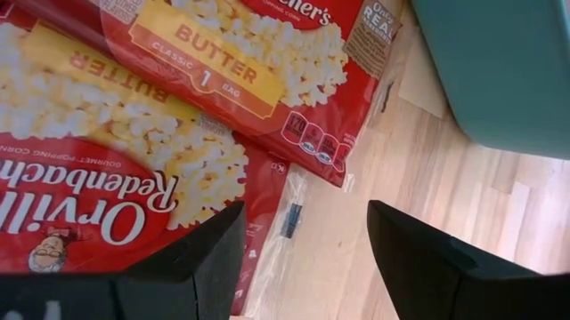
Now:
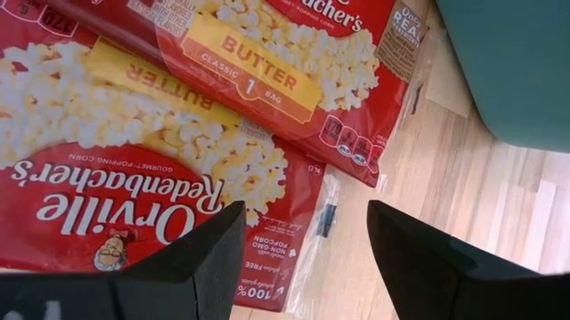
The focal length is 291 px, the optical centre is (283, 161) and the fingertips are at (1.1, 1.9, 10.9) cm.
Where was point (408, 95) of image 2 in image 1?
[378, 92]
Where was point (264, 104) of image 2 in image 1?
[221, 97]
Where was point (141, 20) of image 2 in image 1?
[84, 3]
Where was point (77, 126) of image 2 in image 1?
[9, 115]
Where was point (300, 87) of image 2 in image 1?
[261, 81]
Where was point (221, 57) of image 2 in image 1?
[174, 46]
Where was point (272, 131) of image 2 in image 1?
[231, 126]
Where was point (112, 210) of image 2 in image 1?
[51, 207]
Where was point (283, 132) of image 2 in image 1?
[242, 127]
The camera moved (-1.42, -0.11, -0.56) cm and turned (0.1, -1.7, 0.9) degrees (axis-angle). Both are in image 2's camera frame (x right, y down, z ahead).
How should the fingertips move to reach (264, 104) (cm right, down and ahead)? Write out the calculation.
Same point in image 1: (221, 97)
Lens distortion: small
Corrected for the turn = (221, 97) rotated by (-0.1, 1.7, -0.9) degrees = (229, 99)
Parallax in x = 229 − 264 = -35 px
Pixels from centre = 229 − 283 = -54 px
Depth = (focal length × move right − pixels from centre × move ahead) ÷ parallax = (291 × (-1.42) − (-54) × (-0.56)) ÷ (-35) = (-413.22 − 30.24) ÷ (-35) = -443.46 ÷ (-35) = 12.7 cm
Right of the camera = (x − centre x) × depth ÷ focal length = (264 − 283) × 12.7 ÷ 291 = -0.8 cm
Down from the camera = (y − centre y) × depth ÷ focal length = (104 − 161) × 12.7 ÷ 291 = -2.5 cm
Offset = (right, down, depth) − fingertips = (-0.8, -2.5, 12.7) − (1.1, 1.9, 10.9) = (-1.9, -4.4, 1.8) cm
Between the fingers? no
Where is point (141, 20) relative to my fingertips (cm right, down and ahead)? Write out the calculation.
Same point in image 1: (84, 3)
Lens distortion: small
Corrected for the turn = (84, 3) rotated by (-0.1, 1.7, -0.9) degrees = (94, 10)
Parallax in x = 94 − 141 = -47 px
Pixels from centre = 94 − 283 = -189 px
Depth = (focal length × move right − pixels from centre × move ahead) ÷ parallax = (291 × (-1.42) − (-189) × (-0.56)) ÷ (-47) = (-413.22 − 105.84) ÷ (-47) = -519.06 ÷ (-47) = 11.0 cm
Right of the camera = (x − centre x) × depth ÷ focal length = (141 − 283) × 11.0 ÷ 291 = -5.4 cm
Down from the camera = (y − centre y) × depth ÷ focal length = (20 − 161) × 11.0 ÷ 291 = -5.3 cm
Offset = (right, down, depth) − fingertips = (-5.4, -5.3, 11.0) − (1.1, 1.9, 10.9) = (-6.5, -7.2, 0.1) cm
Between the fingers? no
